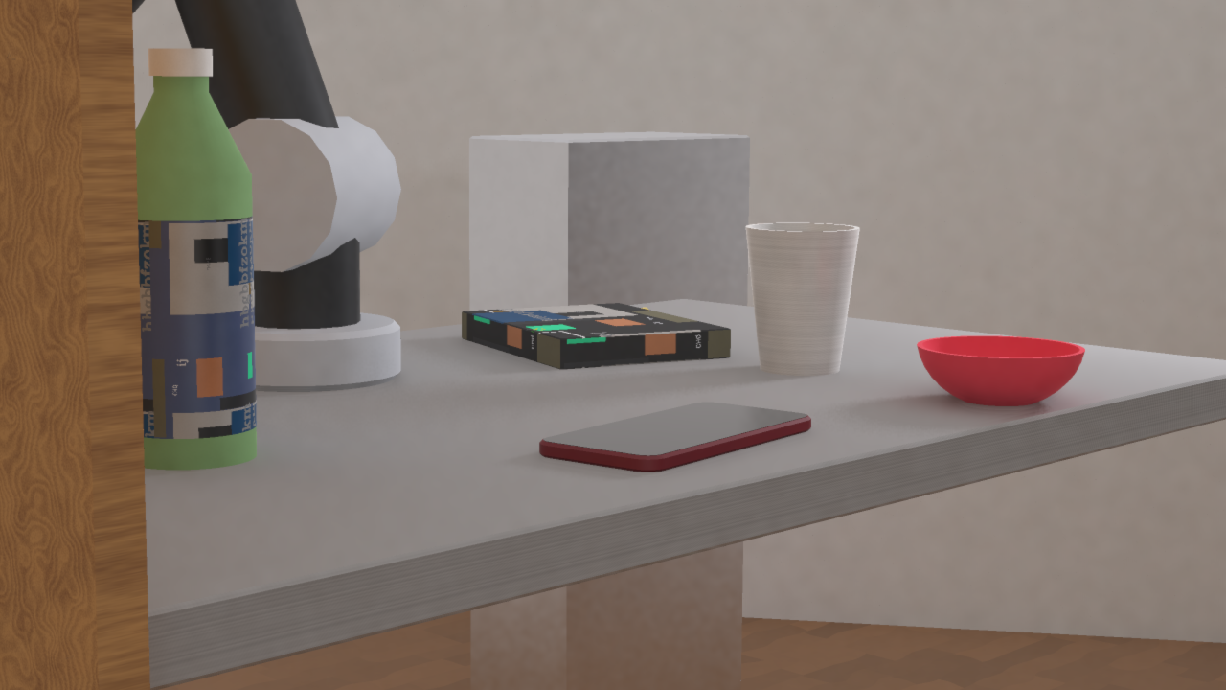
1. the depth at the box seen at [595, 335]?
1.27 m
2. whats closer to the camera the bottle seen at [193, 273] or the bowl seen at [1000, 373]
the bottle
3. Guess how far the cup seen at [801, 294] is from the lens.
1.23 m
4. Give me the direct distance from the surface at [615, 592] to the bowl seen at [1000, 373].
2.00 m
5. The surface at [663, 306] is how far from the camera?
1.61 m
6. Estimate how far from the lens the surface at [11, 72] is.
0.67 m
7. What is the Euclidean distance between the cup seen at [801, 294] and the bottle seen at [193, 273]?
0.44 m
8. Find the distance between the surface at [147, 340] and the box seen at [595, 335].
0.40 m
